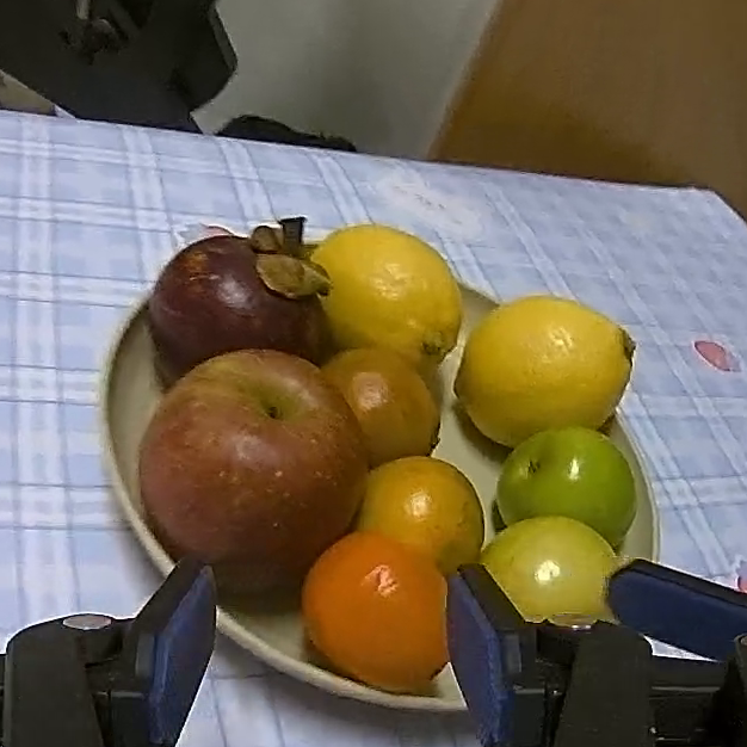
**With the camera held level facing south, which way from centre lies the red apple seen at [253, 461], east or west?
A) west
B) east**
B

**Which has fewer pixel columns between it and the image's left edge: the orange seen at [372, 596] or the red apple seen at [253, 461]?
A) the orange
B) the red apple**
B

